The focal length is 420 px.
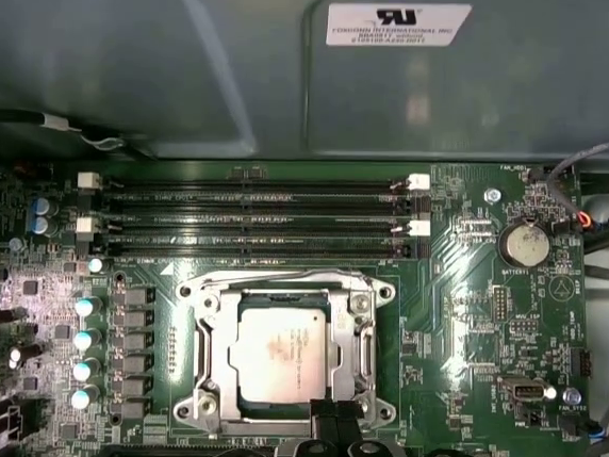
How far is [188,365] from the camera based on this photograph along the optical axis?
0.20 metres

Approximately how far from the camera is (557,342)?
0.20 m

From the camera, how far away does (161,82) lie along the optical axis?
0.434ft

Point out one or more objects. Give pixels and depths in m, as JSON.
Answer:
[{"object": "grey case wall", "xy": [175, 64], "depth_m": 0.119}, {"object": "coin battery", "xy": [523, 243], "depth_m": 0.195}, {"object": "cpu cover", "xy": [209, 340], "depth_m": 0.192}]

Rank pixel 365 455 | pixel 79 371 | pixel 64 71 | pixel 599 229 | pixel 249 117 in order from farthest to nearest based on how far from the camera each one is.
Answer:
1. pixel 599 229
2. pixel 79 371
3. pixel 249 117
4. pixel 64 71
5. pixel 365 455

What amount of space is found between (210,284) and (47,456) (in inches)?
4.34

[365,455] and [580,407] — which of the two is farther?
[580,407]

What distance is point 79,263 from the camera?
0.20m

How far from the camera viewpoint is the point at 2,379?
0.19m

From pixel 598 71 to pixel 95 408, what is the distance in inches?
9.19

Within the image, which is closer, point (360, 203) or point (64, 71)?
point (64, 71)

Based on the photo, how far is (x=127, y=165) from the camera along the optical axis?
204 mm

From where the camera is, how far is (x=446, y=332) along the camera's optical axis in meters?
0.20

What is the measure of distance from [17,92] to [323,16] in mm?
110

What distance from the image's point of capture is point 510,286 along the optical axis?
0.653 feet

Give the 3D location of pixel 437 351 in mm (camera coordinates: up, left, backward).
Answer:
(-58, -62, -196)

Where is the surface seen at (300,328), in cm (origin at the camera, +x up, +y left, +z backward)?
(-4.5, 0.2, -18.9)

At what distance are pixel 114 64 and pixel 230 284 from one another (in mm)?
108
